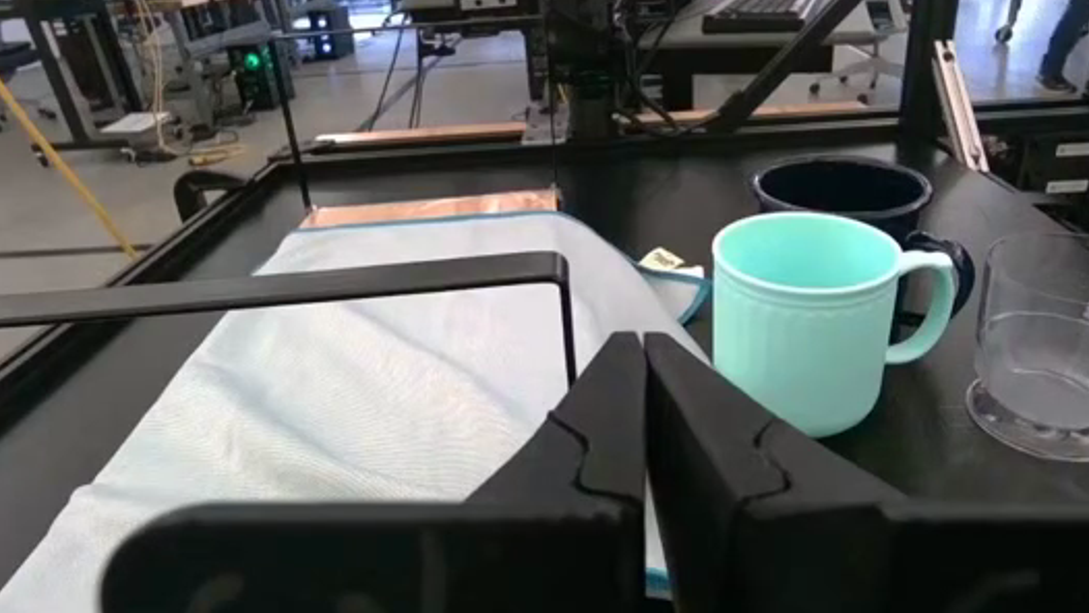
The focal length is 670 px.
Question: For the mug at (872, 191) and the turquoise cup at (808, 266), whose distance to the camera is larger?
Options: the turquoise cup | the mug
Answer: the mug

Question: Quick check: width of the turquoise cup at (808, 266)?
Options: 11.6cm | 5.6cm
Answer: 11.6cm

Question: Please estimate how far the turquoise cup at (808, 266) lies from the mug at (872, 191).
Options: 28.2cm | 10.5cm | 17.3cm
Answer: 10.5cm

